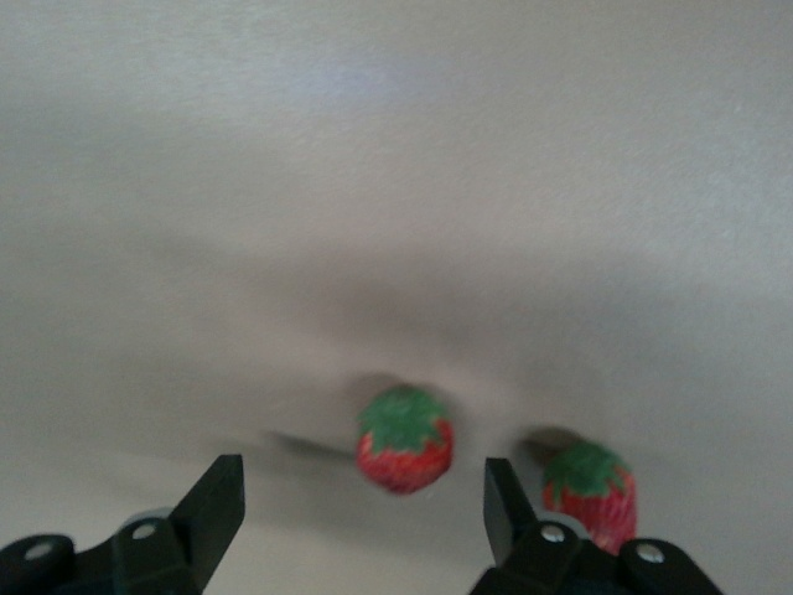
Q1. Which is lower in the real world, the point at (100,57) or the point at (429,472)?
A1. The point at (100,57).

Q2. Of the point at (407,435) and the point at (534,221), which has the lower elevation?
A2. The point at (534,221).

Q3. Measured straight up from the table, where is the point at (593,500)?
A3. About 0.024 metres.

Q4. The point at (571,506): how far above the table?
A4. About 0.023 metres.

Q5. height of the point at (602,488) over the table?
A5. About 0.023 metres.

